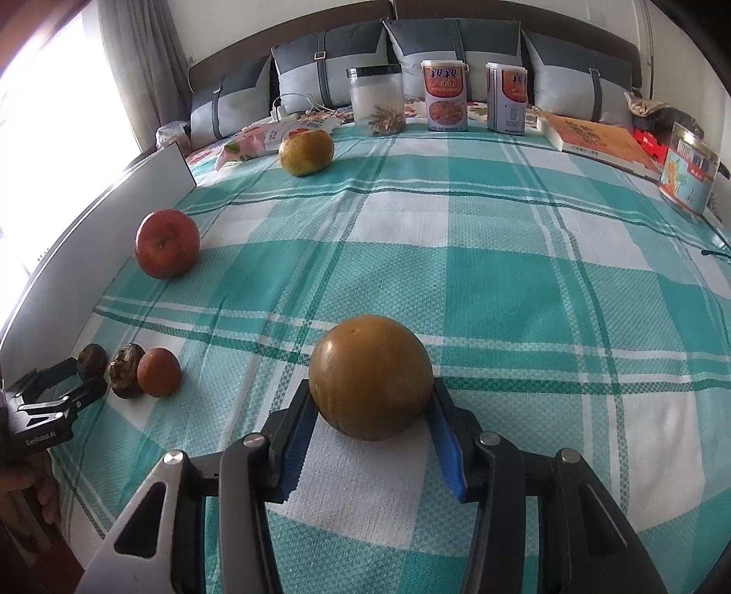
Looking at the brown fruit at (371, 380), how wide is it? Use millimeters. That'd be about 43 mm.
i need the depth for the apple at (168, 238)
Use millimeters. Somewhere near 192 mm.
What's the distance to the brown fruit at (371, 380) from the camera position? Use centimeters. Roughly 9 cm.
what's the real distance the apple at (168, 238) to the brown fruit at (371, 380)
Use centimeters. I get 22 cm.
